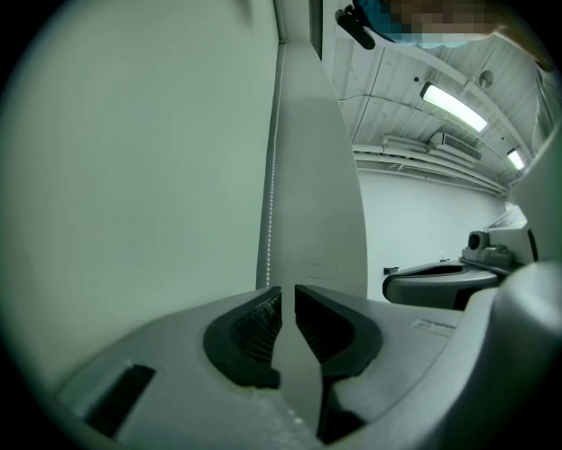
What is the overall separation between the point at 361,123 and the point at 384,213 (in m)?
1.226

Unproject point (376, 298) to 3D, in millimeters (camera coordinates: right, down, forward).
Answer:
(1173, 908, 1355)

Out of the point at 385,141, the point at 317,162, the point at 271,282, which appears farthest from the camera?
the point at 385,141

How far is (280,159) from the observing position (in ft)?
0.734

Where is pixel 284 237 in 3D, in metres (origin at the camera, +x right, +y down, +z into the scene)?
(0.005, 0.018, 0.191)

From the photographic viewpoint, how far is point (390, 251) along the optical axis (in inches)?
57.67

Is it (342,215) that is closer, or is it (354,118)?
(342,215)

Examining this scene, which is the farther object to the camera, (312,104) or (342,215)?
(312,104)

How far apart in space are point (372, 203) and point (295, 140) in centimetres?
185.7

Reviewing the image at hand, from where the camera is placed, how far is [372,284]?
1.407 m

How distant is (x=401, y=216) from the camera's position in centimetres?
152.9

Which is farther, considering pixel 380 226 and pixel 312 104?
pixel 380 226

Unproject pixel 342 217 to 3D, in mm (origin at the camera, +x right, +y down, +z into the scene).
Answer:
(89, -10, 186)

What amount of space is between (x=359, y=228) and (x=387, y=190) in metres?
2.100

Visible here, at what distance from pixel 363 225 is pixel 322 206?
0.066m

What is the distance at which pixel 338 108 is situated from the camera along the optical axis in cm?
23.8

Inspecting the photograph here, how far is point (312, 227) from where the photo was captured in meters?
0.189

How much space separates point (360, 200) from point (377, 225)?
5.861 ft

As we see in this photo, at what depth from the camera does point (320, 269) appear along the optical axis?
174 millimetres

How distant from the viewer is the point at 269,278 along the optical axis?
180 mm

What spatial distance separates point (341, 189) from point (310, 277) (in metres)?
0.138

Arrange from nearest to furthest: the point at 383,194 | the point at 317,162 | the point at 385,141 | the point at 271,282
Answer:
the point at 271,282
the point at 317,162
the point at 385,141
the point at 383,194

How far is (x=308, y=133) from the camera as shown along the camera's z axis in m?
0.229
